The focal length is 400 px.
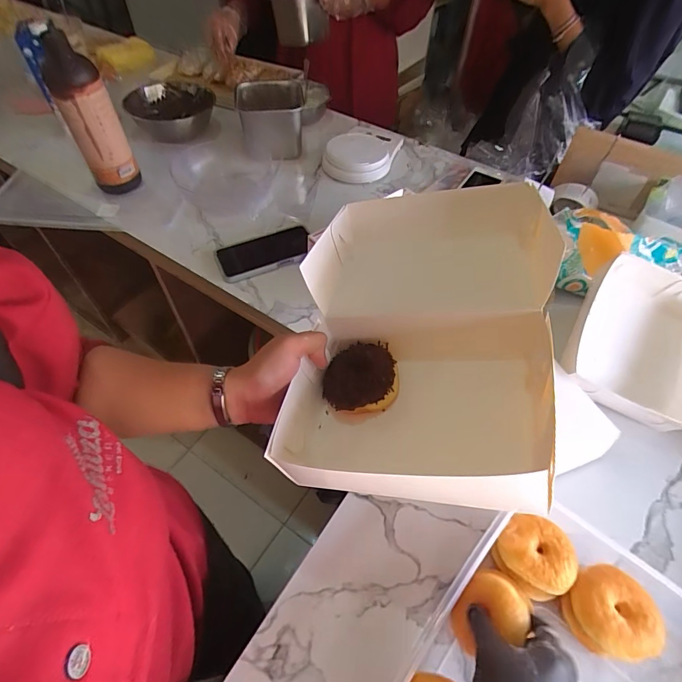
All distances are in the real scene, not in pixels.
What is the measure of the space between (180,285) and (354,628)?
0.599 meters

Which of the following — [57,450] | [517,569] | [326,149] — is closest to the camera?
[57,450]

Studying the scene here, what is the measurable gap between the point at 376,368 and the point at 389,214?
0.587ft

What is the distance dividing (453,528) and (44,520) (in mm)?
381

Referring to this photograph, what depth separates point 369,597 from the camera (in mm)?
403

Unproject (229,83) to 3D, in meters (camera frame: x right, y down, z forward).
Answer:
(-0.291, -0.671, 1.048)

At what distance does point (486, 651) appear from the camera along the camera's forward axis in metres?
0.294

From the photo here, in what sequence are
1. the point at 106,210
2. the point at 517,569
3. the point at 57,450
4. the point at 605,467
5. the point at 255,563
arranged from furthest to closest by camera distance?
the point at 255,563
the point at 106,210
the point at 605,467
the point at 517,569
the point at 57,450

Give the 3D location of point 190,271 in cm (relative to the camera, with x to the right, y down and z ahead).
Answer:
(-24.9, -11.6, 66.8)

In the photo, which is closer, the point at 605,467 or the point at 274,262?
the point at 605,467

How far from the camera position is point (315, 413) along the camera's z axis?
1.198 feet

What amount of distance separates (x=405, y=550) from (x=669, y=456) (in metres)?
0.342

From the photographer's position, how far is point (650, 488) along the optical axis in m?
0.465

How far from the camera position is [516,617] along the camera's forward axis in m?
0.331

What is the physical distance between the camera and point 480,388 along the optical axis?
1.200ft

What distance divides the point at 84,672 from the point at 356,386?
24.2cm

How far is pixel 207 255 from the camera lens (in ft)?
2.282

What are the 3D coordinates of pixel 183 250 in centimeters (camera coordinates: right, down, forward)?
(-27.1, -15.6, 69.2)

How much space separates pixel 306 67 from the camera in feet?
3.437

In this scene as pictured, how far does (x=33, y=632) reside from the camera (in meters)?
0.182

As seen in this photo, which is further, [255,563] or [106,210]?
[255,563]

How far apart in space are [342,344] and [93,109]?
605mm

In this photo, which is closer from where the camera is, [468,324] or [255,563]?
[468,324]
